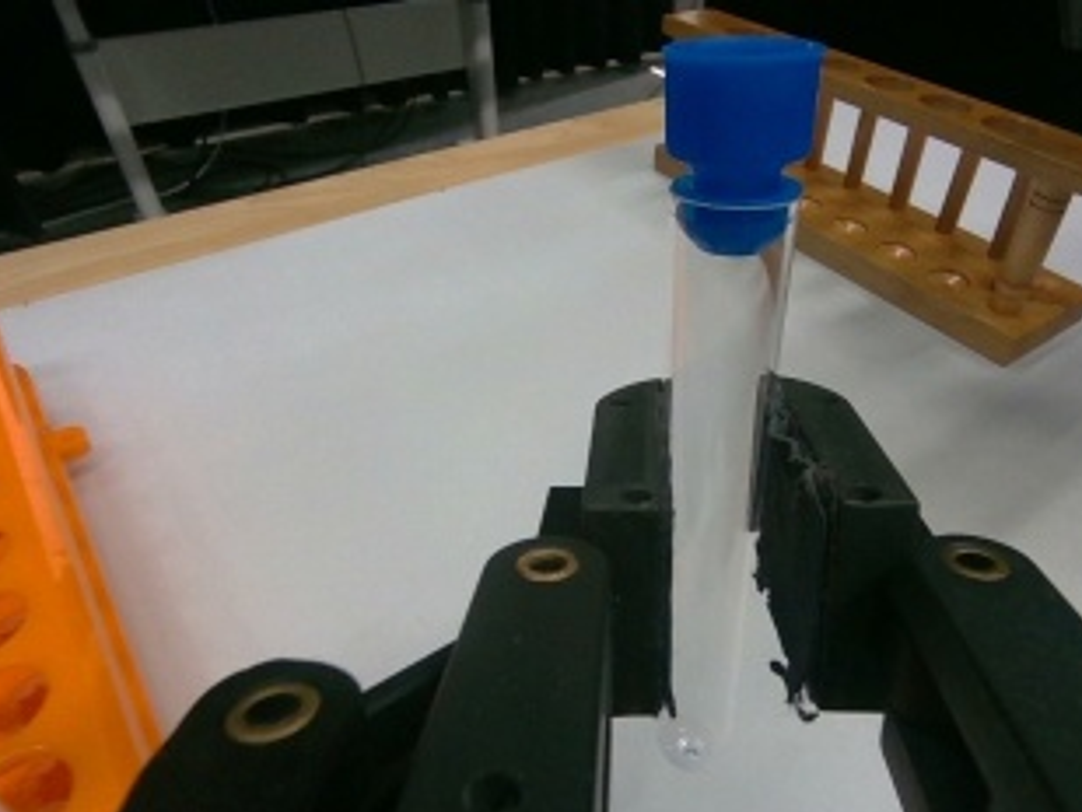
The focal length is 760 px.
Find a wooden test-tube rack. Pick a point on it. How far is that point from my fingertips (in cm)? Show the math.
Where the fingertips would meet: at (709, 472), depth ≈ 11.4 cm
Wooden test-tube rack: at (982, 288), depth ≈ 34.4 cm
Forward = object depth − fingertip depth = 34.4 − 11.4 = 23.0 cm
Right of the fingertips ≈ 14.3 cm
Down from the fingertips ≈ -6.8 cm
Distance = √(forward² + right² + down²) = √(23.0² + 14.3² + (-6.8)²) = 27.9 cm
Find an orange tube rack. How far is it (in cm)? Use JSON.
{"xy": [22, 687], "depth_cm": 14.7}
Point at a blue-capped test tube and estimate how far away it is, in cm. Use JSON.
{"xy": [740, 78], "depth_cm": 6.2}
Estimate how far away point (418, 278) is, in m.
0.355
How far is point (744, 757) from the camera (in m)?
0.192
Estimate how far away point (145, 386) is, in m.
0.288
